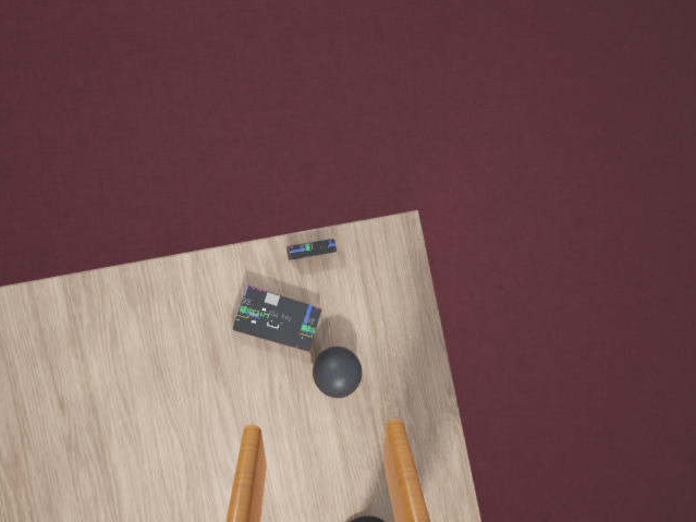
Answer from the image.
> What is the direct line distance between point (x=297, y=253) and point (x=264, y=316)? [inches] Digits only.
3.2
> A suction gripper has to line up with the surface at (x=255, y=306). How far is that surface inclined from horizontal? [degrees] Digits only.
0
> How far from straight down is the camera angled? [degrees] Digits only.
20
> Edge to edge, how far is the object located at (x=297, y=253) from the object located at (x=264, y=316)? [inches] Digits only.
1.7
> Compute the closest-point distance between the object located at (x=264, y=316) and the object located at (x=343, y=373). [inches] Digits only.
0.4
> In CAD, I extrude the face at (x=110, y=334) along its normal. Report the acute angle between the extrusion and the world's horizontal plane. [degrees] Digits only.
90
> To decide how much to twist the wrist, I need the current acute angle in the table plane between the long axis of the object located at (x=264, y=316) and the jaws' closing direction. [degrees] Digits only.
20
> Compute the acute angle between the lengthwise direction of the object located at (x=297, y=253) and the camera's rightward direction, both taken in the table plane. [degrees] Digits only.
11
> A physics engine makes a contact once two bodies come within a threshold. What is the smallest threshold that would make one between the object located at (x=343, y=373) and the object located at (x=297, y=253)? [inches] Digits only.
4.2
